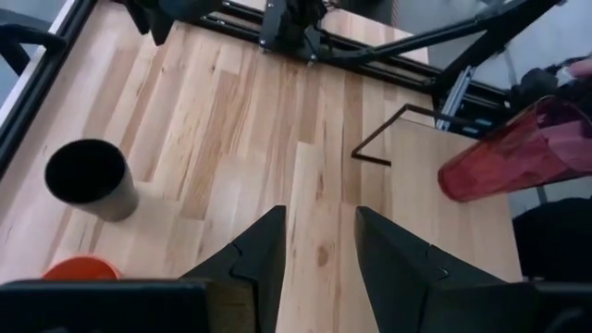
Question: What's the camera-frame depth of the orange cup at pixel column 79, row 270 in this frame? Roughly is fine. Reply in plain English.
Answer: The orange cup at pixel column 79, row 270 sits about 0.33 m away.

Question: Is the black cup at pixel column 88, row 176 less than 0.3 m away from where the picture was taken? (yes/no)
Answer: no

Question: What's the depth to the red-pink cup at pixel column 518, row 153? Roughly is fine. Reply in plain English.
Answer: 0.32 m.

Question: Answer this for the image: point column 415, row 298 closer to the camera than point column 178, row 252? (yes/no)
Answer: yes

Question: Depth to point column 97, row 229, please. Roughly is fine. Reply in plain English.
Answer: Around 0.42 m.

